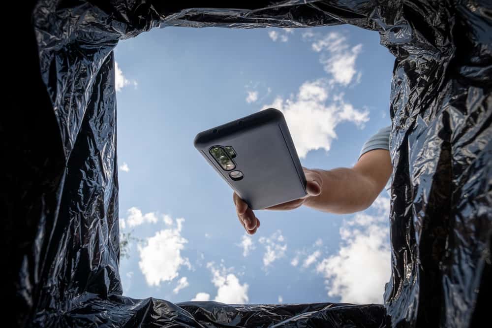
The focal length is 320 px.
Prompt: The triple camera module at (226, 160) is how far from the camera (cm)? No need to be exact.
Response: 29 cm

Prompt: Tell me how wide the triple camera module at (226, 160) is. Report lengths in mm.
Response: 17 mm

